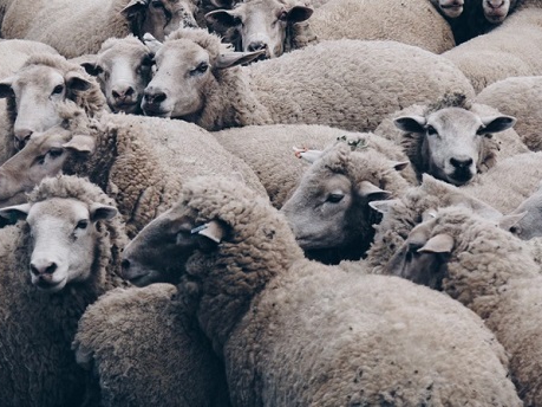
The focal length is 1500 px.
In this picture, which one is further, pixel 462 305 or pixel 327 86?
pixel 327 86

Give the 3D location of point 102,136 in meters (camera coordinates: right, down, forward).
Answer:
(-0.78, -0.31, 6.93)

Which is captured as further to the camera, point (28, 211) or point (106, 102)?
point (106, 102)

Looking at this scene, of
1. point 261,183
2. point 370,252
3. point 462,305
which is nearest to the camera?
point 462,305

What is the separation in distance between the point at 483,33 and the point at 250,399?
577cm

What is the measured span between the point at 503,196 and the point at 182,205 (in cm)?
198

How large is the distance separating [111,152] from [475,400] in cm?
278

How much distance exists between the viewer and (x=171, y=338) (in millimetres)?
5763

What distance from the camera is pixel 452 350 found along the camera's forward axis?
4774 mm

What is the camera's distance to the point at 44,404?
6085 millimetres

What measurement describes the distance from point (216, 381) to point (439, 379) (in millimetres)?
1346

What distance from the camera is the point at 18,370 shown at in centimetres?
608

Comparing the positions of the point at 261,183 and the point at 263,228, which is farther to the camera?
the point at 261,183

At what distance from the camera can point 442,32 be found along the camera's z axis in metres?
10.3

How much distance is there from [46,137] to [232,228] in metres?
1.66

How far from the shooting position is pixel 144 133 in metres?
6.99

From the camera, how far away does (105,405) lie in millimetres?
5747

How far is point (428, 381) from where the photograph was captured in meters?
4.62

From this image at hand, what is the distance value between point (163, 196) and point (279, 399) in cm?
183

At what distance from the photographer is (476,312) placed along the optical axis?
5.34 metres

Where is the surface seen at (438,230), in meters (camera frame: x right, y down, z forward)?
(0.63, 0.10, 5.67)

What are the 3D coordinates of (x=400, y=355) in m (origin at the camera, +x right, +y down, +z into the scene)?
(0.41, 0.48, 4.71)

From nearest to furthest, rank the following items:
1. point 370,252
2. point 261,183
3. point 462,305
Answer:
point 462,305 < point 370,252 < point 261,183
